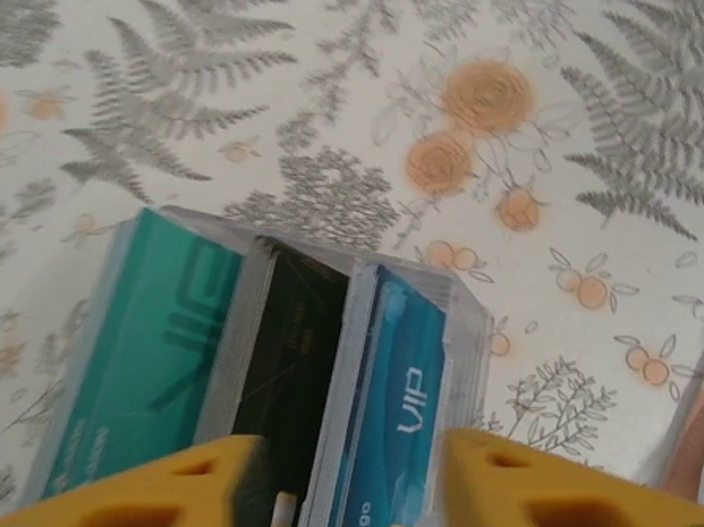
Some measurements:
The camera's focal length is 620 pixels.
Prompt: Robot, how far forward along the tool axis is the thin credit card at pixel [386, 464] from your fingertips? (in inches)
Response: It's 2.9 in.

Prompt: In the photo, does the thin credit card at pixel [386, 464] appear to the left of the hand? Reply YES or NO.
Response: NO

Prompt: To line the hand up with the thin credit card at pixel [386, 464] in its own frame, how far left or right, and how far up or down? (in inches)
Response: Go 0.5 in right and 3.0 in down.

